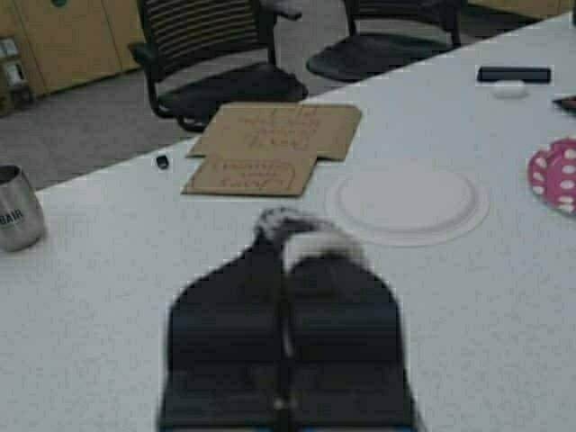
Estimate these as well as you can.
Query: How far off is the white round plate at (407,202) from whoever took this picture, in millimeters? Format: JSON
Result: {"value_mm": 734}
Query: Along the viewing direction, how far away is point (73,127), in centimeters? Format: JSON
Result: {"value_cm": 310.7}
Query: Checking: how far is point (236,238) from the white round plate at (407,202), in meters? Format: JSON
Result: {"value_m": 0.219}
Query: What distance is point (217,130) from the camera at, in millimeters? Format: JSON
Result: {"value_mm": 956}
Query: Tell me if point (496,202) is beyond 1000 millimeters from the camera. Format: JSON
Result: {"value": false}
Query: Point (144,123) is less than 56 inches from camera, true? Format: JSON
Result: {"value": false}
